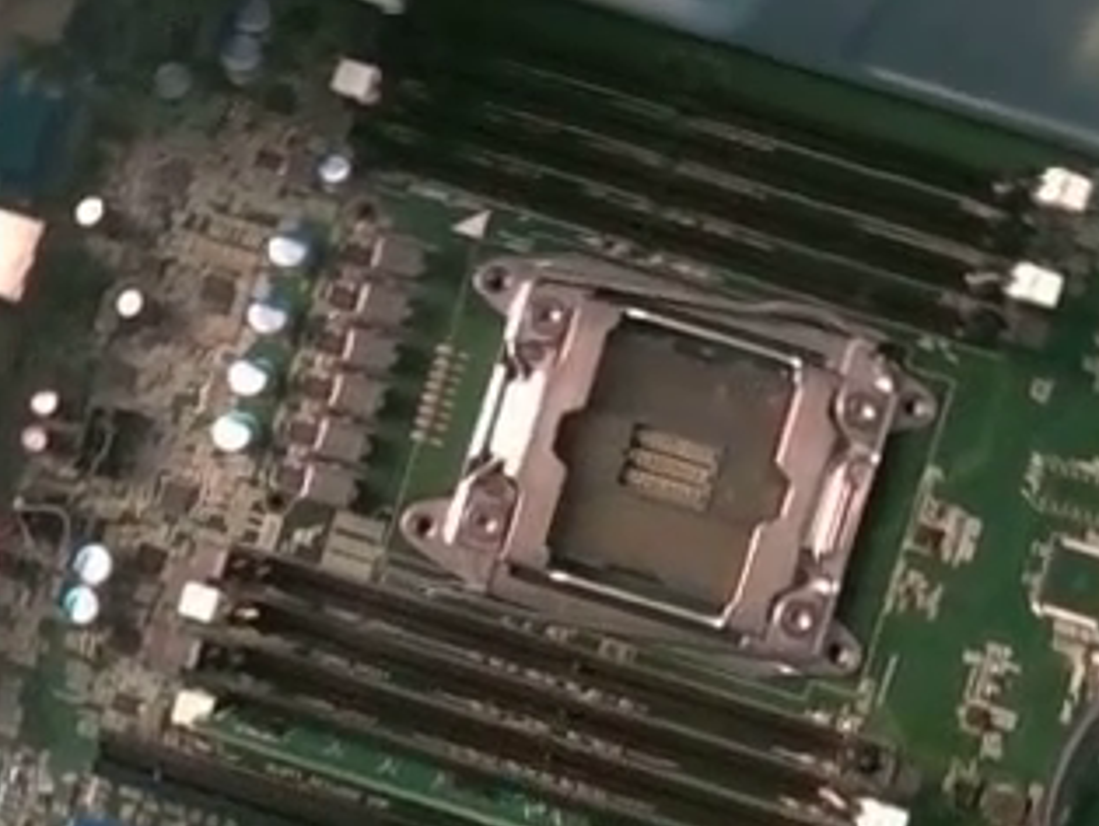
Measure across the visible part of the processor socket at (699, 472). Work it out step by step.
Physical span: about 8.4 cm
Edges: (485, 410), (858, 519)
Apparent span = sqrt((858 - 485)^2 + (519 - 410)^2) = 389 px
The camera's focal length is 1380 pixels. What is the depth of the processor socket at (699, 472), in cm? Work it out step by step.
Depth = focal length * physical span / apparent span = 1380 * 8.4 / 389 = 29.8 cm
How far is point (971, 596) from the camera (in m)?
0.30
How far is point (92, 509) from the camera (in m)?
0.31
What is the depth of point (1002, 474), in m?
0.30
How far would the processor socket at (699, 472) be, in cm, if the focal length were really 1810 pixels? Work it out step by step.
Depth = focal length * physical span / apparent span = 1810 * 8.4 / 389 = 39.1 cm
